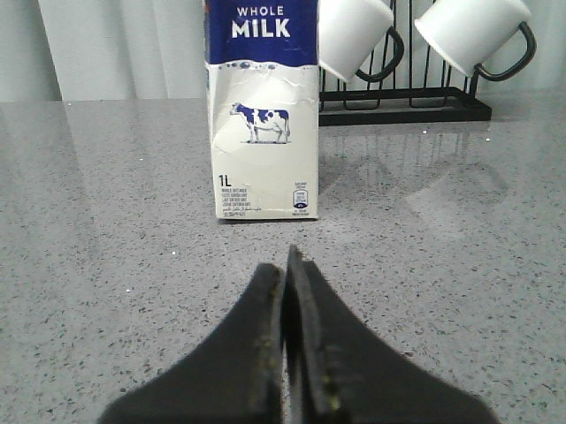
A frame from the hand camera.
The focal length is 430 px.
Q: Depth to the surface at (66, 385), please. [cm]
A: Estimated at 19.4 centimetres.
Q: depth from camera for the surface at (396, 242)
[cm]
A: Depth: 29.2 centimetres.
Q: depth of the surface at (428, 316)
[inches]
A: About 8.9 inches.
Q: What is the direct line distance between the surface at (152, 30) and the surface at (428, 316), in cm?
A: Best guess: 59.7 centimetres.
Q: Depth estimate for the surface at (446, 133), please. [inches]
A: Estimated at 19.6 inches.
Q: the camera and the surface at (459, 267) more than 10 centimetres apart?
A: Yes
